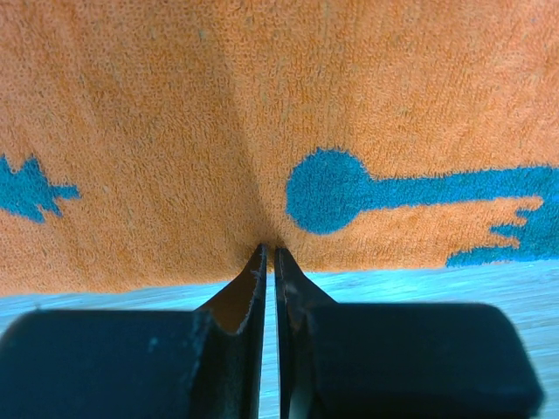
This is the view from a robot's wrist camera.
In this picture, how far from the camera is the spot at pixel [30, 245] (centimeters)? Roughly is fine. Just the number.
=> 13
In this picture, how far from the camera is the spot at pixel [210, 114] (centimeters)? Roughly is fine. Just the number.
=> 11
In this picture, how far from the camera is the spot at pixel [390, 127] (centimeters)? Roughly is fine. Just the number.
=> 11
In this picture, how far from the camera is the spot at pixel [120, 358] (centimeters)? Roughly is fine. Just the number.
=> 3
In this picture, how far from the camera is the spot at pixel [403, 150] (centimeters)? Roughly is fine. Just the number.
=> 12
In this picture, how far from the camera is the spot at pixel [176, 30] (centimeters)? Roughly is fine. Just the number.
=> 9
